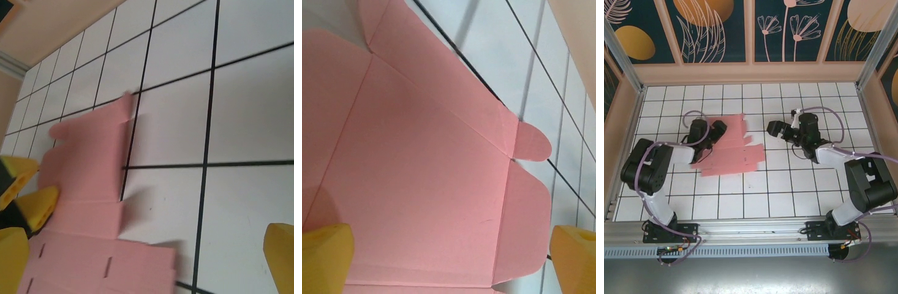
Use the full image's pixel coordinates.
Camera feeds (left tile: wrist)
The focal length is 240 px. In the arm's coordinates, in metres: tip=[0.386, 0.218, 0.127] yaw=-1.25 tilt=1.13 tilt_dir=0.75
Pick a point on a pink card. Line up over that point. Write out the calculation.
Pink card: pixel (91, 177)
Spot straight below the gripper: (252, 256)
Gap right in the image ≈ -0.179 m
Gap up in the image ≈ 0.106 m
Image right, in the arm's axes = (cos(yaw), sin(yaw)) = (cos(-1.25), sin(-1.25)) = (0.315, -0.949)
Image up, in the arm's axes = (-sin(yaw), cos(yaw)) = (0.949, 0.315)
Move = gap right × image right + gap up × image up = -0.179 × (0.315, -0.949) + 0.106 × (0.949, 0.315) = (0.044, 0.203) m
Goal = tip + move = (0.386, 0.218) + (0.044, 0.203) = (0.430, 0.421) m
Length of the move = √(0.044² + 0.203²) = 0.208 m
Lined up before moving (within 0.02 m)? 0.208 ≥ 0.02, so no
